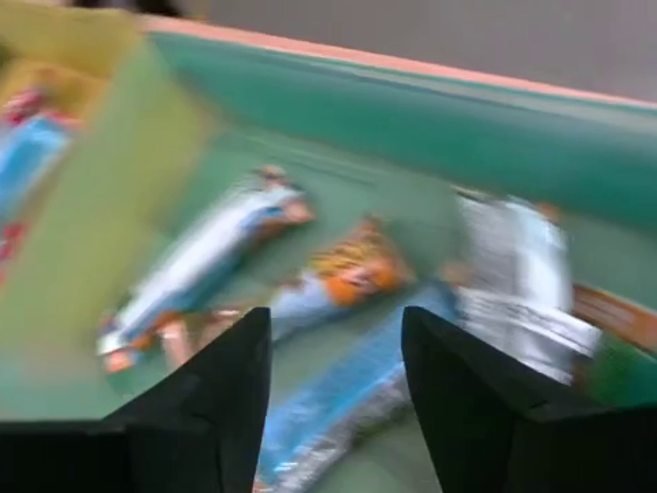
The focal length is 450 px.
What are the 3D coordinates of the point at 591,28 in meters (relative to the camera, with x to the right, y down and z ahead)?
(0.121, -0.101, 0.214)

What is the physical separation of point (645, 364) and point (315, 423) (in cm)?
12.1

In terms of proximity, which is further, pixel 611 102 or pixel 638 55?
pixel 638 55

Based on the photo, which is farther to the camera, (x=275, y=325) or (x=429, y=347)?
(x=275, y=325)

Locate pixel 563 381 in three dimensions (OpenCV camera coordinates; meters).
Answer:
(0.078, 0.045, 0.155)

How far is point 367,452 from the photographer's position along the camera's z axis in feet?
0.61

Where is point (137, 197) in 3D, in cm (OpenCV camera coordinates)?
(-10.9, -2.8, 24.6)

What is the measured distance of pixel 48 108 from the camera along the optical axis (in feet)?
1.01

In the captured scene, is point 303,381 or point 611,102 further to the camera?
point 303,381

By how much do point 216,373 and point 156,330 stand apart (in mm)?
173

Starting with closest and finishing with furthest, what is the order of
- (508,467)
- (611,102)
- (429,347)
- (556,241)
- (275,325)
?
(508,467)
(429,347)
(611,102)
(556,241)
(275,325)

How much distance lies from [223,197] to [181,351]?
89 mm

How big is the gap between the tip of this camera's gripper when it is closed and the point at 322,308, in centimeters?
8.8

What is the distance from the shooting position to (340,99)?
19.8 centimetres

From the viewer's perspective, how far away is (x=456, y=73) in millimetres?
164

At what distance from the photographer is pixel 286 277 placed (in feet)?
0.75

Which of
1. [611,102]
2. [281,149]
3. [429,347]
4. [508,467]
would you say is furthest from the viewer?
[281,149]

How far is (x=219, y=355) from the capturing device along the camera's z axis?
7.6cm

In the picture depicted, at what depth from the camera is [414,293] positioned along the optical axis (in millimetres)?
199

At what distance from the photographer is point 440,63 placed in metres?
0.23

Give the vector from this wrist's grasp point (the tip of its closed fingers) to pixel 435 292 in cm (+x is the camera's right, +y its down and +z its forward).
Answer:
(4.3, 0.0, 8.1)

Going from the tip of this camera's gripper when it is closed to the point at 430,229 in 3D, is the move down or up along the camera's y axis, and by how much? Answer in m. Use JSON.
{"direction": "up", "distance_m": 0.027}

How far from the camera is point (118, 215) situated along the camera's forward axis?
0.24 meters

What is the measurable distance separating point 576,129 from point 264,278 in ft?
0.49

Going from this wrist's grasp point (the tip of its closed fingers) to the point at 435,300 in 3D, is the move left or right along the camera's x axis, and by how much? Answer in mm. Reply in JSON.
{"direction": "right", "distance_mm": 42}

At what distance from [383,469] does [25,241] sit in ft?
0.64

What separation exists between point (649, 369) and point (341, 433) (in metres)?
0.11
